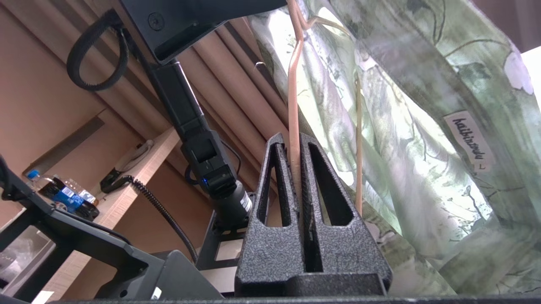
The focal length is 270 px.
Operator: Check which of pixel 63,137 and pixel 213,283 is farther from the camera.
Robot: Pixel 63,137.
Operator: If I drew a straight line from pixel 34,140 to pixel 108,160, how long would it be? Roughly is fine.
Robot: 11 inches.
Operator: What is the distance between the camera and pixel 49,76? Roughly is fine.
Robot: 47 inches.
Operator: If you stretched a string from pixel 49,170 straight to pixel 49,76, how long would it be? Roughly is fine.
Robot: 17 inches.
Operator: Find the distance between pixel 108,160 and the camera. Roughly is fine.
Robot: 50 inches.
Operator: Distance, pixel 63,137 to pixel 213,283? Roughly is fine.
Robot: 42 inches.
